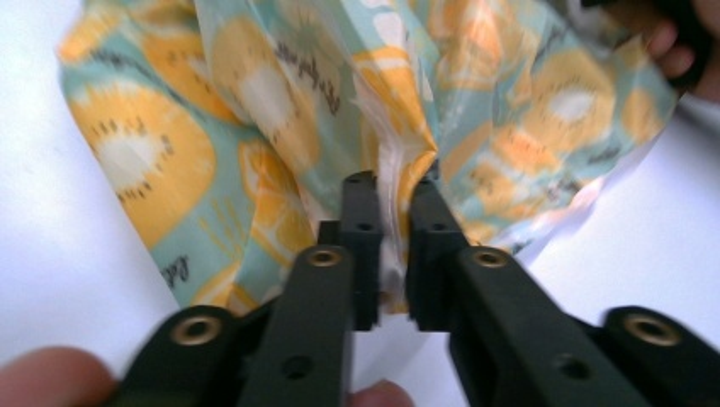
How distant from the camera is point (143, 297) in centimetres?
10.3

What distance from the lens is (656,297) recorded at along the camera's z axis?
0.494ft

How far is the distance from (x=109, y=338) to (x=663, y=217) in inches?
9.06

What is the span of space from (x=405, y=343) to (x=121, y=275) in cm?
8.5

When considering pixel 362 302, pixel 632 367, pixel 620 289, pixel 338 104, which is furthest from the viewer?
pixel 620 289

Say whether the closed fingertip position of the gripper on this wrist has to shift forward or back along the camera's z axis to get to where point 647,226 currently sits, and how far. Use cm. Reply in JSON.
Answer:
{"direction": "forward", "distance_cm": 5.9}

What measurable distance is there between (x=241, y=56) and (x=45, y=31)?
10.0cm

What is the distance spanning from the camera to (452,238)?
0.076 m

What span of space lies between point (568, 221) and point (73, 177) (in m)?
0.186

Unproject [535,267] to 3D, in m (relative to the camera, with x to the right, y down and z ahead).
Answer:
(0.068, 0.025, 0.142)

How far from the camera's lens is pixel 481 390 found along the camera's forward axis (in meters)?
0.062

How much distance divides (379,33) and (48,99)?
0.387 ft

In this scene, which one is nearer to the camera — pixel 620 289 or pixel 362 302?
pixel 362 302

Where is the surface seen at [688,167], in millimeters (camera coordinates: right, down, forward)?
(185, -21, 206)

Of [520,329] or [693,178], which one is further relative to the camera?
[693,178]

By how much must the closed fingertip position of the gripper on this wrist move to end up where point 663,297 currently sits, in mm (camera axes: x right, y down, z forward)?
(116, 32, 38)

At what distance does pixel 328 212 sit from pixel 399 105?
0.038 m

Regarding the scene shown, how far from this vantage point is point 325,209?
0.108 m

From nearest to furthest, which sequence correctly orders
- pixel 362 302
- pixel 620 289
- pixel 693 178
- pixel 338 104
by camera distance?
pixel 362 302 < pixel 338 104 < pixel 620 289 < pixel 693 178

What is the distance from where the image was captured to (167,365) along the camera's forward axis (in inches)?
2.06

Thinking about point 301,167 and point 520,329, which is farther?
point 301,167

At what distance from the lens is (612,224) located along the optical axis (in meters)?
0.166

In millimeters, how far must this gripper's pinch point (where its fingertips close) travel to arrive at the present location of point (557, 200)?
81

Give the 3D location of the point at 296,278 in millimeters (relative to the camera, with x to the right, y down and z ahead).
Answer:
(-11, 13, 65)

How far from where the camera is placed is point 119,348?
0.095m

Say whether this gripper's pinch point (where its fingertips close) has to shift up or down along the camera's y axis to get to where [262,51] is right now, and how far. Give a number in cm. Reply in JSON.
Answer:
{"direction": "up", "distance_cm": 4.9}

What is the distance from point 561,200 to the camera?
0.152m
